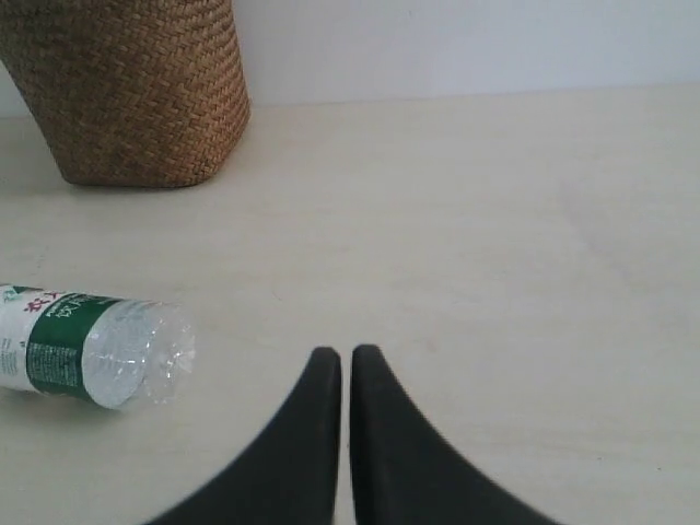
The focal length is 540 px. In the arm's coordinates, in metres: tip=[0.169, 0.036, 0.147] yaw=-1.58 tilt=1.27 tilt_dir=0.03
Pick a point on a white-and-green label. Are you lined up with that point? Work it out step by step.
White-and-green label: pixel (45, 325)
Where the gripper would land if it went straight down: below the image
Error right in the image ≈ -0.172 m
Error up in the image ≈ 0.126 m
Image right, in the arm's axes = (cos(yaw), sin(yaw)) = (cos(-1.58), sin(-1.58)) = (-0.009, -1.000)
Image up, in the arm's axes = (-sin(yaw), cos(yaw)) = (1.000, -0.009)
Move = error right × image right + error up × image up = -0.172 × (-0.009, -1.000) + 0.126 × (1.000, -0.009) = (0.128, 0.171) m
Target = tip + move = (0.169, 0.036) + (0.128, 0.171) = (0.297, 0.207) m
Distance to move = √(0.128² + 0.171²) = 0.214 m
Lined up (within 0.02 m)? 0.214 ≥ 0.02, so no
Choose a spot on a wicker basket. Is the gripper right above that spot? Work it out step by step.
Wicker basket: pixel (132, 84)
Where the gripper would land if it went straight down: below the image
Error right in the image ≈ -0.187 m
Error up in the image ≈ 0.365 m
Image right, in the arm's axes = (cos(yaw), sin(yaw)) = (cos(-1.58), sin(-1.58)) = (-0.009, -1.000)
Image up, in the arm's axes = (-sin(yaw), cos(yaw)) = (1.000, -0.009)
Move = error right × image right + error up × image up = -0.187 × (-0.009, -1.000) + 0.365 × (1.000, -0.009) = (0.367, 0.184) m
Target = tip + move = (0.169, 0.036) + (0.367, 0.184) = (0.536, 0.220) m
Distance to move = √(0.367² + 0.184²) = 0.411 m
Lined up (within 0.02 m)? 0.411 ≥ 0.02, so no
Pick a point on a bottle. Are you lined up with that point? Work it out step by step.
Bottle: pixel (111, 352)
Where the gripper would land if it went straight down: below the image
Error right in the image ≈ -0.139 m
Error up in the image ≈ 0.118 m
Image right, in the arm's axes = (cos(yaw), sin(yaw)) = (cos(-1.58), sin(-1.58)) = (-0.009, -1.000)
Image up, in the arm's axes = (-sin(yaw), cos(yaw)) = (1.000, -0.009)
Move = error right × image right + error up × image up = -0.139 × (-0.009, -1.000) + 0.118 × (1.000, -0.009) = (0.119, 0.138) m
Target = tip + move = (0.169, 0.036) + (0.119, 0.138) = (0.288, 0.174) m
Distance to move = √(0.119² + 0.138²) = 0.182 m
Lined up (within 0.02 m)? 0.182 ≥ 0.02, so no
